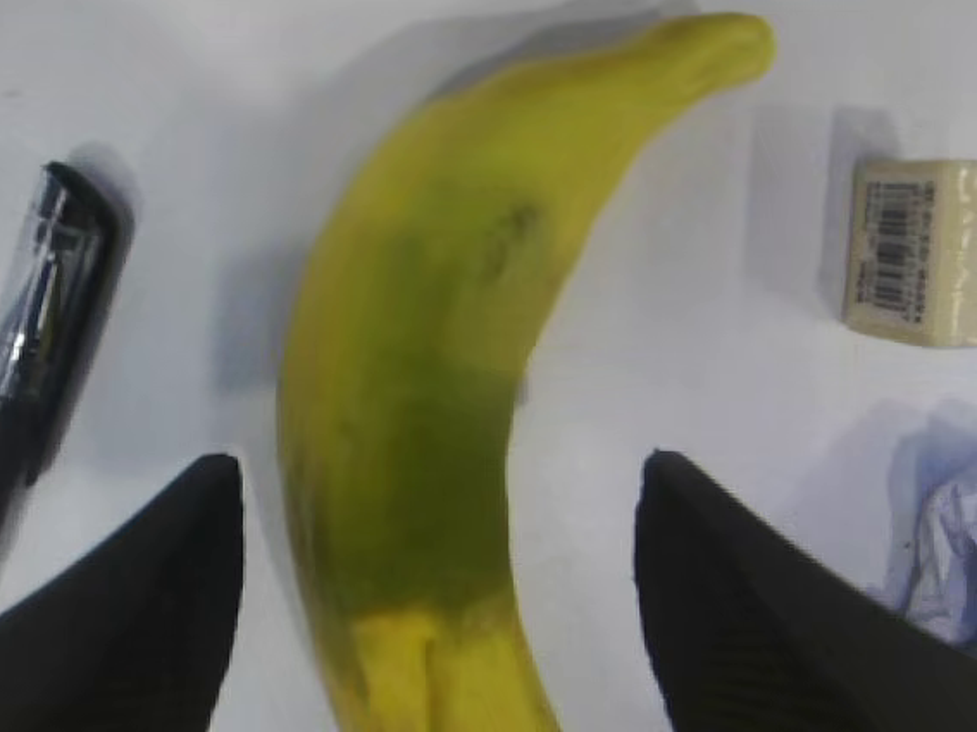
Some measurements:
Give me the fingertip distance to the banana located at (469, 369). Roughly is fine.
2 centimeters
